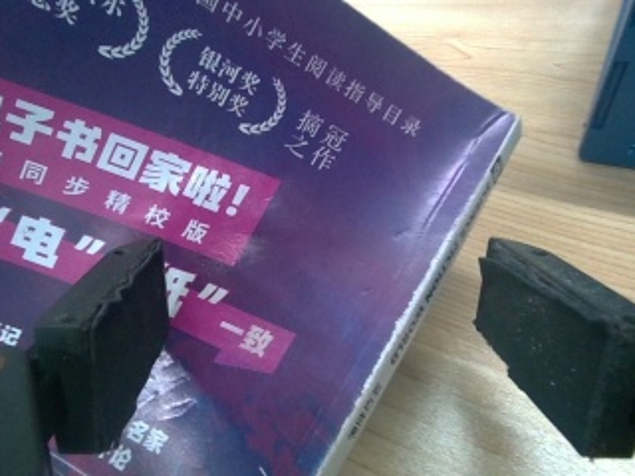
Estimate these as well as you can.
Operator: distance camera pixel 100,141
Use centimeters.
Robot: 8.7 centimeters.
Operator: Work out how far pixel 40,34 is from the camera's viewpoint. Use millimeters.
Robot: 78 millimeters.
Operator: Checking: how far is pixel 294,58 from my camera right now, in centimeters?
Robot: 9.7 centimeters.
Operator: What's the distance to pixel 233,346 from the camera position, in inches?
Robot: 3.9 inches.
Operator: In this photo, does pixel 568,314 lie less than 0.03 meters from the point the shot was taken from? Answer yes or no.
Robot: No.
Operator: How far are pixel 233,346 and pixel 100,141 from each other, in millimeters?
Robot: 54 millimeters.
